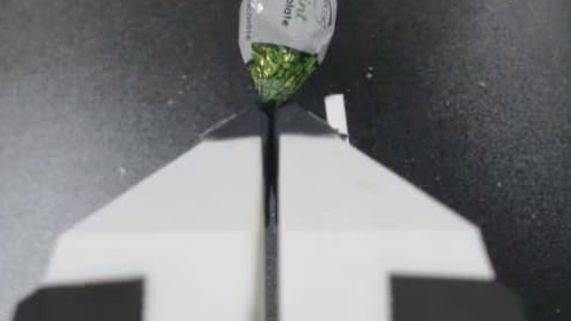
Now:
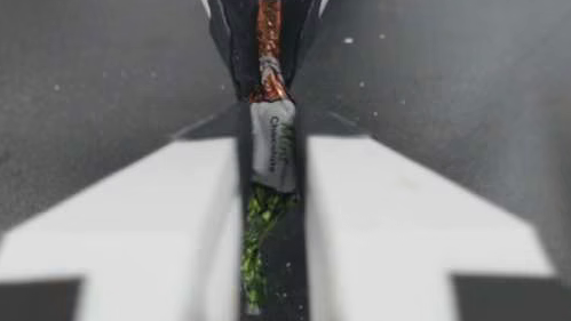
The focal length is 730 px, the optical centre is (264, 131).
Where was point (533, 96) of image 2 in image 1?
out of view
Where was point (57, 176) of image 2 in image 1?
[62, 12]
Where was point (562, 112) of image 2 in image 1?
out of view
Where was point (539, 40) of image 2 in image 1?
out of view
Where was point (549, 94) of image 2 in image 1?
out of view
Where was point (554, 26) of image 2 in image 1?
out of view
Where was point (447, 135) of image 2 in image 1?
out of view
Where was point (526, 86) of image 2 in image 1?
out of view
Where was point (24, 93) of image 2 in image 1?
out of view
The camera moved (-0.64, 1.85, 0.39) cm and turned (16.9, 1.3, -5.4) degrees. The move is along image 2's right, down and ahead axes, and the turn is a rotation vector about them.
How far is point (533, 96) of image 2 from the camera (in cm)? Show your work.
Same point in image 1: out of view, so can't triangulate
Depth ≈ 42.4 cm
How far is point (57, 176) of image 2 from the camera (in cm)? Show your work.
Same point in image 1: (62, 12)
Lens distortion: small
Corrected for the turn = (62, 12) rotated by (-16.9, -1.3, 5.4) degrees = (48, 209)
Disparity in y = 209 − 176 = 33 px
Pixels from centre = 209 − 131 = 78 px
Depth = (focal length × move down − pixels from centre × move ahead) / disparity = (730 × 1.85 − 78 × 0.39) / 33 = (1350.5 − 30.42) / 33 = 1320.08 / 33 = 40.0 cm
